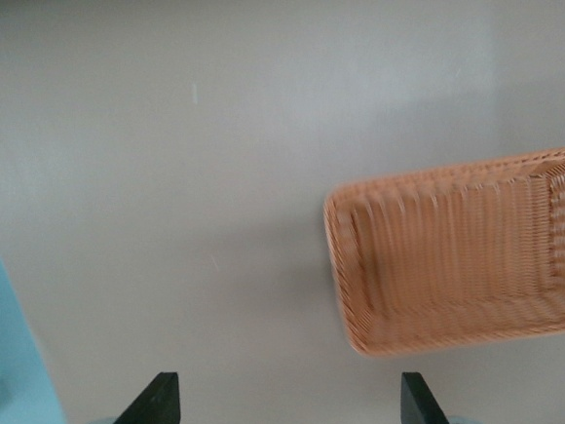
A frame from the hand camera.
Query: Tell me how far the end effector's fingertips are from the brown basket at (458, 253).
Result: 439 mm
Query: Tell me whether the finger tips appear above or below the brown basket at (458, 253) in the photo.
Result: below
